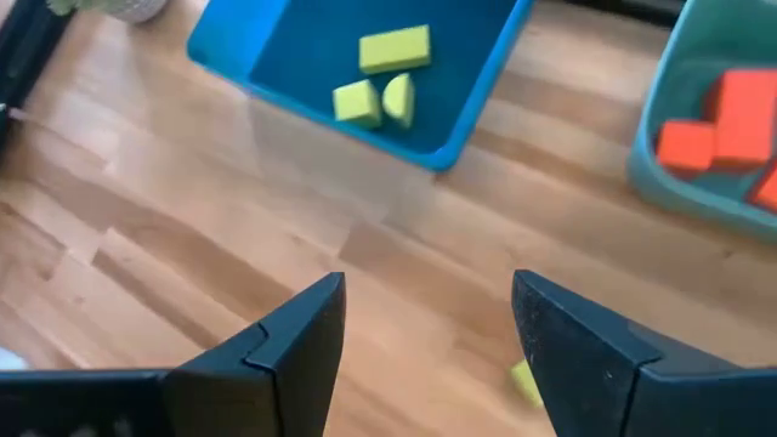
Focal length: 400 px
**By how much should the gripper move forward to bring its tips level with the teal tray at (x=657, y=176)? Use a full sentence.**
Moving straight along its axis, the tool tip reaches the level of the teal tray at (x=657, y=176) after 4.4 inches.

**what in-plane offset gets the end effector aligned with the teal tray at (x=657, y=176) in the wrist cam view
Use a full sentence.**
The horizontal and vertical correction to target the teal tray at (x=657, y=176) is 5.1 inches right and 0.1 inches up.

